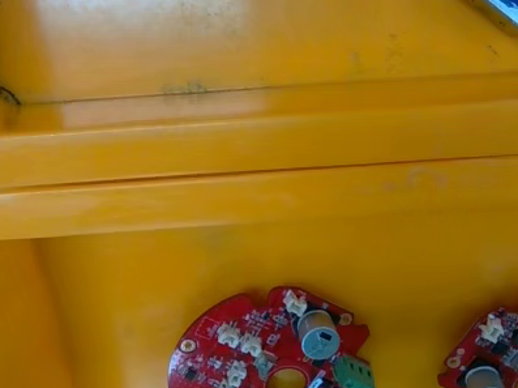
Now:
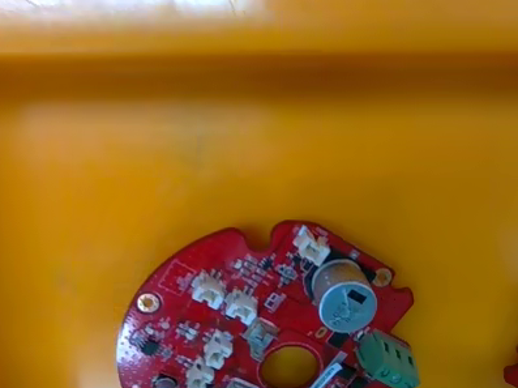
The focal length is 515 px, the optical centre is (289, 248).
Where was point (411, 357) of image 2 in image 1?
[370, 371]
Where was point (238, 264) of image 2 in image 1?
[247, 317]
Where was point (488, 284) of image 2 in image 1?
[420, 318]
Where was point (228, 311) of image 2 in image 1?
[242, 348]
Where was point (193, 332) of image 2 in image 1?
[219, 363]
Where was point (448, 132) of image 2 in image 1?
[382, 221]
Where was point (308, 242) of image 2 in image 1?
[292, 301]
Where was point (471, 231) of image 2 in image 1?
[405, 284]
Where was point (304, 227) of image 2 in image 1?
[290, 291]
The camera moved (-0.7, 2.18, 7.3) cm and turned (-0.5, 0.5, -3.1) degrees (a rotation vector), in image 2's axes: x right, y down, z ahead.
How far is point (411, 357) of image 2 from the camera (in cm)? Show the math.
Match in image 1: (370, 371)
Lens distortion: small
With the camera's turn undone = (370, 371) rotated by (0.5, -0.5, 3.1) degrees = (359, 370)
Shift in x = 359 − 411 = -52 px
Pixels from centre = 359 − 289 = 70 px
Depth = (focal length × move right − pixels from centre × move ahead) ÷ shift = (515 × (-0.7) − 70 × 7.3) ÷ (-52) = (-360.5 − 511) ÷ (-52) = -871.5 ÷ (-52) = 16.8 cm
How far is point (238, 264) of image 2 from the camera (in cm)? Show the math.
Match in image 1: (247, 317)
Lens distortion: small
With the camera's turn undone = (247, 317) rotated by (0.5, -0.5, 3.1) degrees = (239, 310)
Shift in y = 310 − 264 = 46 px
Pixels from centre = 310 − 248 = 62 px
Depth = (focal length × move down − pixels from centre × move ahead) ÷ shift = (515 × 2.18 − 62 × 7.3) ÷ 46 = (1122.7 − 452.6) ÷ 46 = 670.1 ÷ 46 = 14.6 cm
